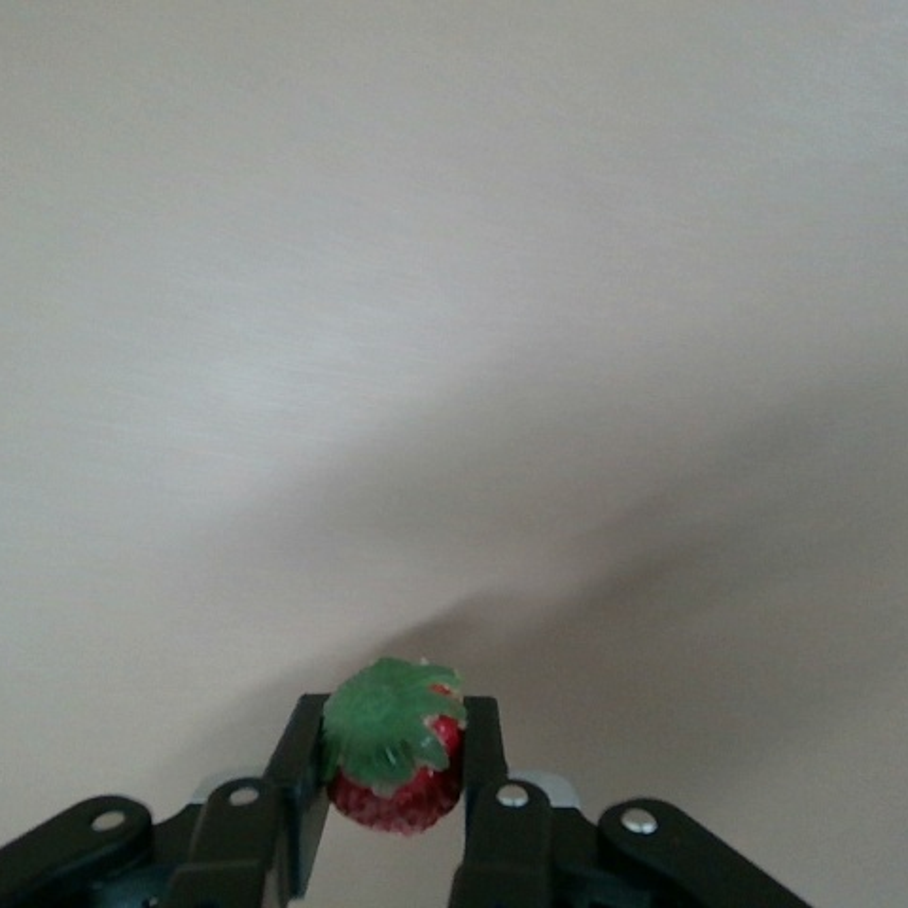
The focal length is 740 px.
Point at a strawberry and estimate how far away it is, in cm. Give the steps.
Position in the image: (392, 767)
Opposite edges: (383, 829), (401, 658)
Apparent span = √((401 - 383)² + (829 - 658)²) = 172 px
Actual span ≈ 3.4 cm
Distance = focal length · actual span / apparent span = 740 · 3.4 / 172 = 14.6 cm
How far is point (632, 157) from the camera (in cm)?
20.3
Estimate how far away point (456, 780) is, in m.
0.143
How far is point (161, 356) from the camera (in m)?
0.206
